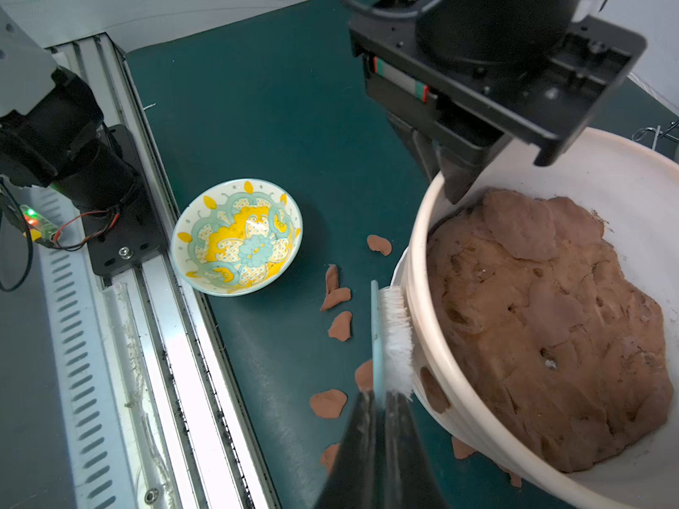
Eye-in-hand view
pixel (95, 32) z distance from camera (centimetres): 52.6
how much farther pixel (144, 281) is than pixel (81, 109) (centimetres): 8.4
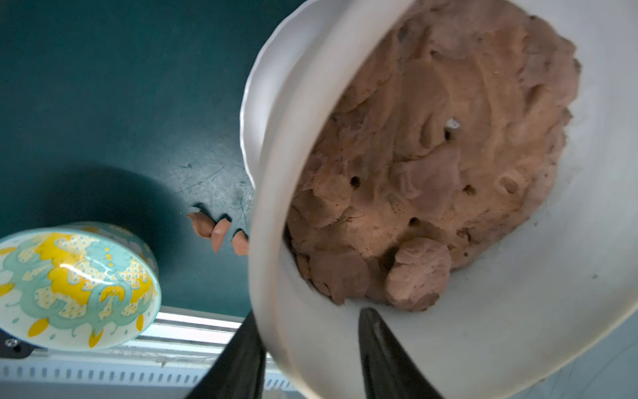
pixel (429, 30) z distance from camera (centimetres): 9.6
how much farther pixel (256, 86) is than pixel (355, 96) (centimetres): 8.3
